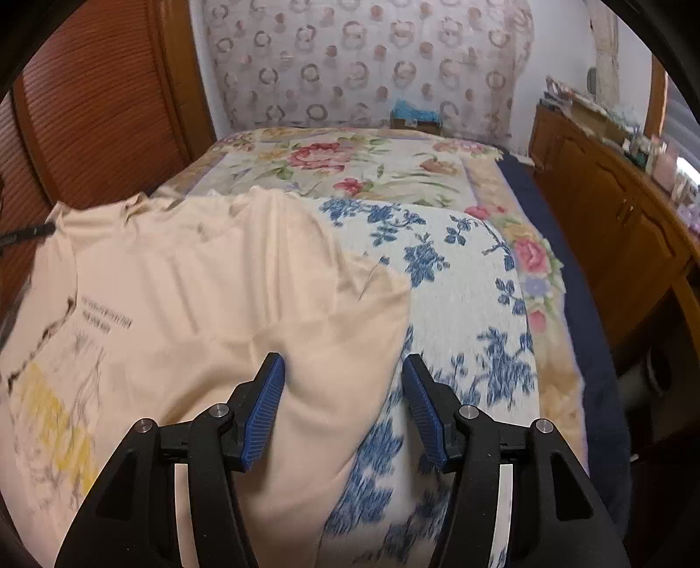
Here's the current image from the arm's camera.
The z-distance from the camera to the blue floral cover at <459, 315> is 146 mm.
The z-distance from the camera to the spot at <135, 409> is 111 mm.
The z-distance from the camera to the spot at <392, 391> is 122 mm.
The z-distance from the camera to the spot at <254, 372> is 124 mm.
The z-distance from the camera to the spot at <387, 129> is 1126 mm.
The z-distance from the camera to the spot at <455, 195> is 723 mm.
